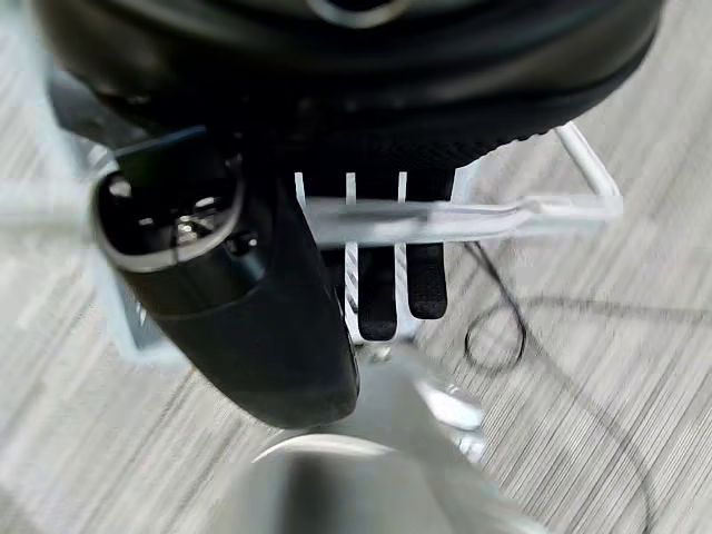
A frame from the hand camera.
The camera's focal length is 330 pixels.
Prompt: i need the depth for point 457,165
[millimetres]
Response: Around 80 millimetres.

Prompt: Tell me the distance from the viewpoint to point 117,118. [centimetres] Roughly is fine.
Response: Estimated at 5 centimetres.

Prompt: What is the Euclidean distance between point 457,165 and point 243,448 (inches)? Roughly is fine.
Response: I get 27 inches.

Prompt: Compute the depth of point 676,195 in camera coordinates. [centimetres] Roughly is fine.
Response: Close to 58 centimetres.

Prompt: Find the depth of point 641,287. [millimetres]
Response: 566 millimetres or so.

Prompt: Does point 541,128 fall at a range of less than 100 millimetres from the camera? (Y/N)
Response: Y

